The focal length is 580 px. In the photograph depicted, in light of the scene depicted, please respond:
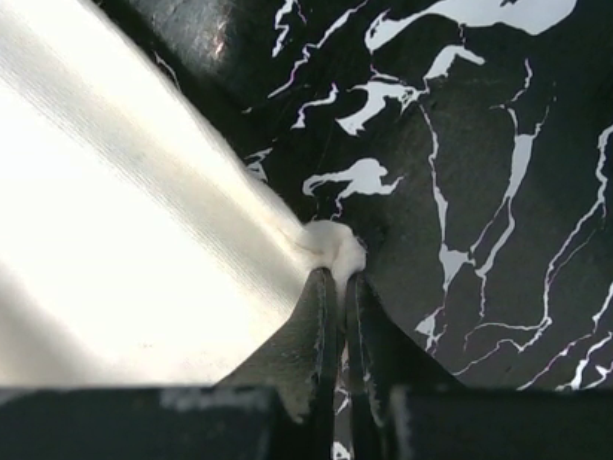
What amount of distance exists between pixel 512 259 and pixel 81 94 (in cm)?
11.3

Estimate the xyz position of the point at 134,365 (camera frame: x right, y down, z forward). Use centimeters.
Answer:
(-4.5, 3.6, 15.9)

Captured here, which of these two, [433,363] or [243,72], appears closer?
[433,363]

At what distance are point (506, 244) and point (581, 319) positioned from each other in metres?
0.04

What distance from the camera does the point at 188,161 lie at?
0.445 ft

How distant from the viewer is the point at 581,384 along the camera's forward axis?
0.17m

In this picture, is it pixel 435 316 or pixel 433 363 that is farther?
pixel 435 316

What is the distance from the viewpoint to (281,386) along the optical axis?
0.08 m

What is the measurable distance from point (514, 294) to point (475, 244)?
20mm

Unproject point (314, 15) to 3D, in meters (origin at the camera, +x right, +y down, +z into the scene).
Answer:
(0.002, -0.046, 0.125)

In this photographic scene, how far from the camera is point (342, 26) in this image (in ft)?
0.41

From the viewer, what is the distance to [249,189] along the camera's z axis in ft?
0.45

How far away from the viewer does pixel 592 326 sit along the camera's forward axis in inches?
6.44

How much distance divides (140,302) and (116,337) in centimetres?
1.3

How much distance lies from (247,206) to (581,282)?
94mm

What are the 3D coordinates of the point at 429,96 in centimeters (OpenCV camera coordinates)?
(2.9, -3.1, 13.3)

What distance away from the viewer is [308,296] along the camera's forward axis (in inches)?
4.75

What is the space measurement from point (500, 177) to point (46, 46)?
0.354 feet

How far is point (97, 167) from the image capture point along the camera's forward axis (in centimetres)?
13.4

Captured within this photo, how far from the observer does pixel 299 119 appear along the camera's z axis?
134mm

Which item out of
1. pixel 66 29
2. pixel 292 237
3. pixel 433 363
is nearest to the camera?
pixel 433 363

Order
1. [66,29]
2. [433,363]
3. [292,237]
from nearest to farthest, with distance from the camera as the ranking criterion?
[433,363]
[66,29]
[292,237]
